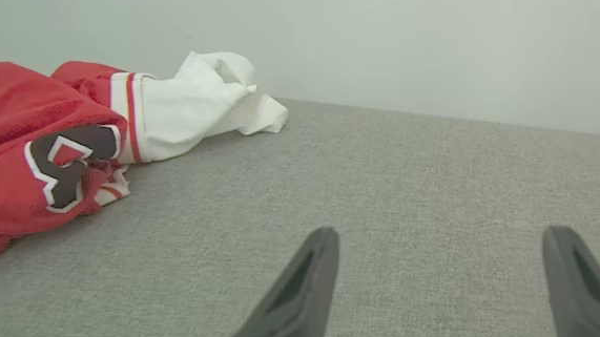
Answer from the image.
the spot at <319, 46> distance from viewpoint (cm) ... 62
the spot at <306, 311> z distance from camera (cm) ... 9
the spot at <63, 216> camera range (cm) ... 29
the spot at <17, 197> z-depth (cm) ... 27
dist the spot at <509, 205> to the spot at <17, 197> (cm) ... 26
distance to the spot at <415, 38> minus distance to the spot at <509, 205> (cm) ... 29
